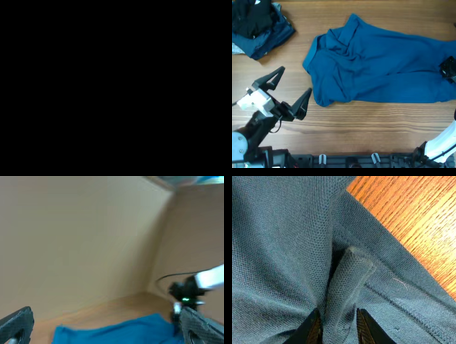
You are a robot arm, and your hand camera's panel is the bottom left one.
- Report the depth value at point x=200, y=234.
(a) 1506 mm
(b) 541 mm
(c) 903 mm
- c
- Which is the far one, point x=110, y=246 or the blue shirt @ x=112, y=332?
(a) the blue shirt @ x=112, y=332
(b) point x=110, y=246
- b
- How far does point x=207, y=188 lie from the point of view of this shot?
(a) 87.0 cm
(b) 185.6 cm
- a
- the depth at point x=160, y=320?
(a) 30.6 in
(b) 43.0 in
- a
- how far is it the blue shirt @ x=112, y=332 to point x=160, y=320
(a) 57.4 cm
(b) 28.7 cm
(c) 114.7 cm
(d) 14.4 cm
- b
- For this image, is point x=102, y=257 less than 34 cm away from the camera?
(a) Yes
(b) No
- b
